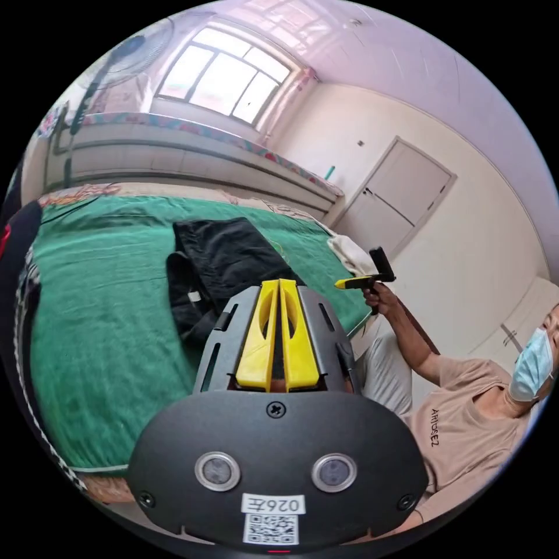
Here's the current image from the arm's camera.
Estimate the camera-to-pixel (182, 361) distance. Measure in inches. 8.8 in from the camera.
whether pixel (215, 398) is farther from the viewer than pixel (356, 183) no
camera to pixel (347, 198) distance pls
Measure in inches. It's roughly 88.4 in from the lens.
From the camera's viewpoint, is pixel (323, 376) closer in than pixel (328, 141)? yes
